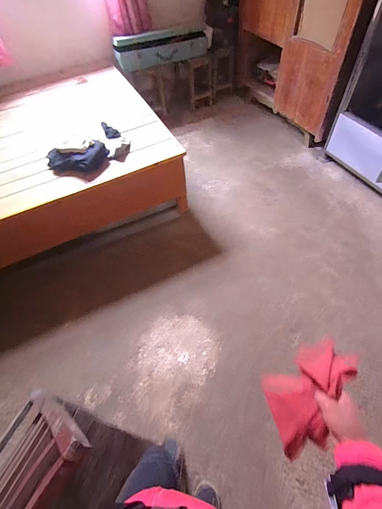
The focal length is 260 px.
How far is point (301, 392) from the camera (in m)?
0.49
